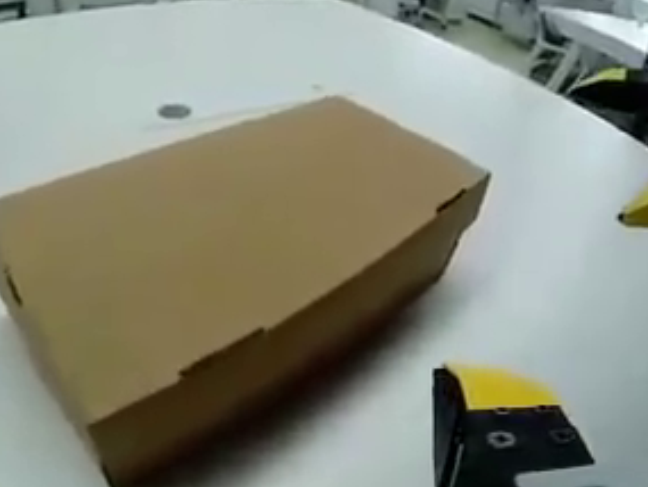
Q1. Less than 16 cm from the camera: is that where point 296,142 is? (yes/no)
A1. No.

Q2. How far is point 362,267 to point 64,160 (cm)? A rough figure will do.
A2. 34 cm.

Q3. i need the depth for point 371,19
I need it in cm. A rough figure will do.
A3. 104 cm.

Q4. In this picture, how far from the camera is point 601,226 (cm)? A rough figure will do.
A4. 48 cm.

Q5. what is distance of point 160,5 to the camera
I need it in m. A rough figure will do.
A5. 0.95 m.

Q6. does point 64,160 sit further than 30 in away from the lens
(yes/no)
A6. No.

